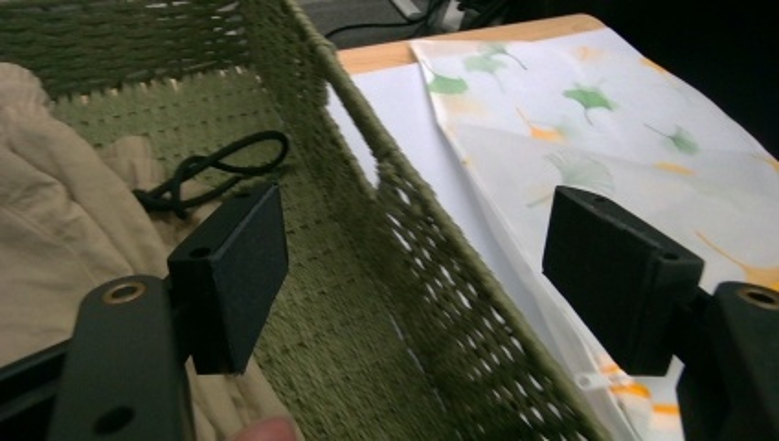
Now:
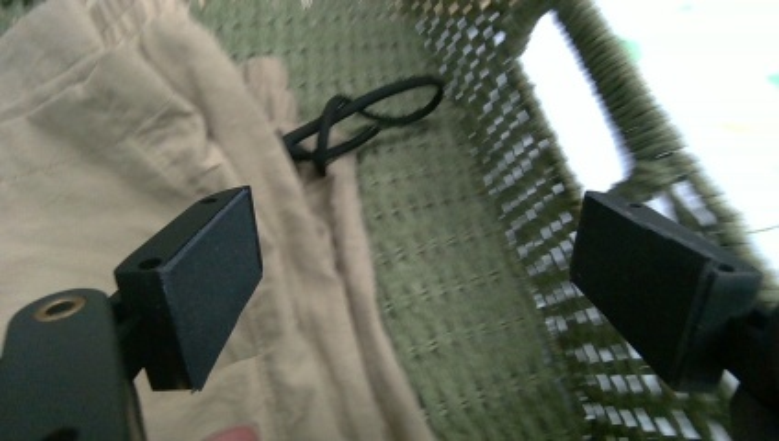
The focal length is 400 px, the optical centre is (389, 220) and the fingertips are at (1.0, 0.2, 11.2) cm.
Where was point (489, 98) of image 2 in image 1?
[318, 140]
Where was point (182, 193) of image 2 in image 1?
[54, 244]
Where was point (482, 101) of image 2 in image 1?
[315, 144]
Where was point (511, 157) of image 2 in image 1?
[338, 181]
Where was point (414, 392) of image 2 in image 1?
[284, 378]
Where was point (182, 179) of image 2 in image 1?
[51, 232]
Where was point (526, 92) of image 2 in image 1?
[331, 131]
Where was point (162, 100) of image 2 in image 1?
[26, 176]
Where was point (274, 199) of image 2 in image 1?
[132, 237]
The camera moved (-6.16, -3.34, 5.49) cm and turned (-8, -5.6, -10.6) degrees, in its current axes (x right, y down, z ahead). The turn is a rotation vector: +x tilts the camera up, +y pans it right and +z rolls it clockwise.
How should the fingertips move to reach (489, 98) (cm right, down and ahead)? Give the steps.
In image 1: (318, 140)
Lens distortion: small
Corrected for the turn = (318, 140) rotated by (8, 5.6, 10.6) degrees = (377, 73)
Parallax in x = 377 − 489 = -112 px
Pixels from centre = 377 − 389 = -12 px
Depth = (focal length × move right − pixels from centre × move ahead) ÷ parallax = (400 × (-6.16) − (-12) × 5.49) ÷ (-112) = (-2464 − (-65.88)) ÷ (-112) = -2398.12 ÷ (-112) = 21.4 cm
Right of the camera = (x − centre x) × depth ÷ focal length = (489 − 389) × 21.4 ÷ 400 = 5.3 cm
Down from the camera = (y − centre y) × depth ÷ focal length = (98 − 220) × 21.4 ÷ 400 = -6.5 cm
From the fingertips = (right, down, depth) − fingertips = (5.3, -6.5, 21.4) − (1.0, 0.2, 11.2) = (4.3, -6.7, 10.2) cm
Would the fingertips close on that exact spot? no
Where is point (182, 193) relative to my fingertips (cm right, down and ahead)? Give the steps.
In image 1: (54, 244)
Lens distortion: small
Corrected for the turn = (54, 244) rotated by (8, 5.6, 10.6) degrees = (118, 134)
Parallax in x = 118 − 182 = -64 px
Pixels from centre = 118 − 389 = -271 px
Depth = (focal length × move right − pixels from centre × move ahead) ÷ parallax = (400 × (-6.16) − (-271) × 5.49) ÷ (-64) = (-2464 − (-1487.79)) ÷ (-64) = -976.21 ÷ (-64) = 15.3 cm
Right of the camera = (x − centre x) × depth ÷ focal length = (182 − 389) × 15.3 ÷ 400 = -7.9 cm
Down from the camera = (y − centre y) × depth ÷ focal length = (193 − 220) × 15.3 ÷ 400 = -1.0 cm
From the fingertips = (right, down, depth) − fingertips = (-7.9, -1.0, 15.3) − (1.0, 0.2, 11.2) = (-8.9, -1.2, 4.1) cm
Would the fingertips close on that exact spot? no
